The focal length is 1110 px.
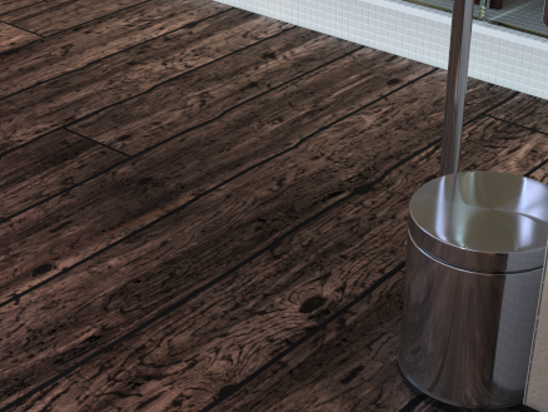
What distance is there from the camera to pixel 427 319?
58.1 inches

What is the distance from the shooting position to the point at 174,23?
281 cm

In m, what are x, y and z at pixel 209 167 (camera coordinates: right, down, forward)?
(-0.12, -0.08, 2.15)

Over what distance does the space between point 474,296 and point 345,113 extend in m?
0.99

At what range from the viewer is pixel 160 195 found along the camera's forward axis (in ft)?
6.74

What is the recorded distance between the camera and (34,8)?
2.92m

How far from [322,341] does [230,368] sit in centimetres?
15

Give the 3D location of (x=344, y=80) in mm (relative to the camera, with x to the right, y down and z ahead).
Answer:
(160, -282, 2487)

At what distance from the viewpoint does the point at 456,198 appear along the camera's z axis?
1470 millimetres

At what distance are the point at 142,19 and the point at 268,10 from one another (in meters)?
0.32

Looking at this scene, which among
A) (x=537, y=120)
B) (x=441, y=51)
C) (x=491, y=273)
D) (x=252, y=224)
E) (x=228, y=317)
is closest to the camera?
(x=491, y=273)

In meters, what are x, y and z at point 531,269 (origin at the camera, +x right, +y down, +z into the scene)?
(0.32, 0.08, 1.39)

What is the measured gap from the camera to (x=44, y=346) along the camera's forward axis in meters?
1.68

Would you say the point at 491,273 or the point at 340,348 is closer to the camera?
the point at 491,273

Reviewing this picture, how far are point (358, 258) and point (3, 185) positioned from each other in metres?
0.70

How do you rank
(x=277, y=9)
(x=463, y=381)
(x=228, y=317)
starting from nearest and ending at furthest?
(x=463, y=381)
(x=228, y=317)
(x=277, y=9)

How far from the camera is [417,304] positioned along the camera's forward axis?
4.87 feet

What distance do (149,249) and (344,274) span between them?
339mm

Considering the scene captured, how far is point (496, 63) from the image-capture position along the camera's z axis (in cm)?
243

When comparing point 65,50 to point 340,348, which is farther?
point 65,50

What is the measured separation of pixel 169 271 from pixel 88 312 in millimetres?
161

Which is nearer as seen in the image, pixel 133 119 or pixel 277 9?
pixel 133 119

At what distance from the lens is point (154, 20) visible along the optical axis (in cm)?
283
